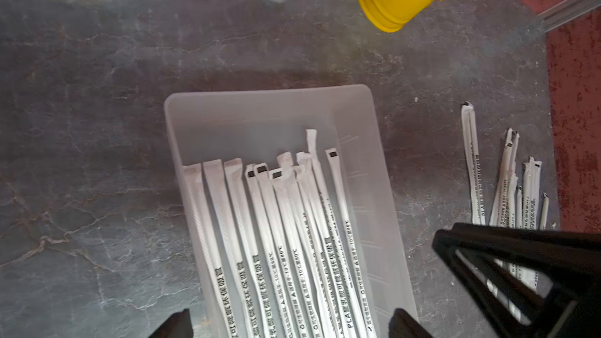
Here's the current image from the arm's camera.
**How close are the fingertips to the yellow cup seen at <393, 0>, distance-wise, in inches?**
The yellow cup seen at <393, 0> is 13.4 in away.

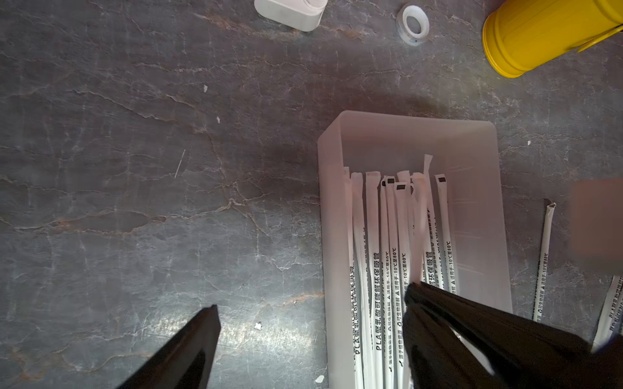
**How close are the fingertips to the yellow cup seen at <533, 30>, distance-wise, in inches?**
The yellow cup seen at <533, 30> is 15.3 in away.

